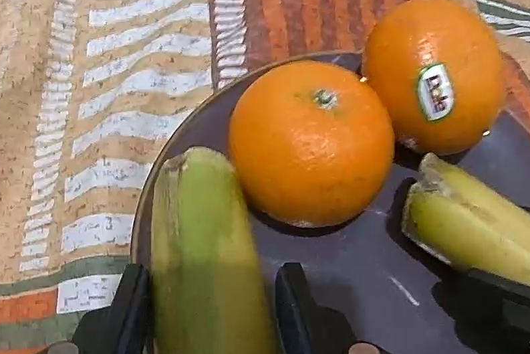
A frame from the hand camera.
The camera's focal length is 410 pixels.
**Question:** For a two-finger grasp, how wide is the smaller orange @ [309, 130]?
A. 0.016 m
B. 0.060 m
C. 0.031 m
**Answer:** B

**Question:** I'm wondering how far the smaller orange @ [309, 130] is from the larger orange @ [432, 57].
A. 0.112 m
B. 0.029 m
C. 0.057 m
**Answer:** C

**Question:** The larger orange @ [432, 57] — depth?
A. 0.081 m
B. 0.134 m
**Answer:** B

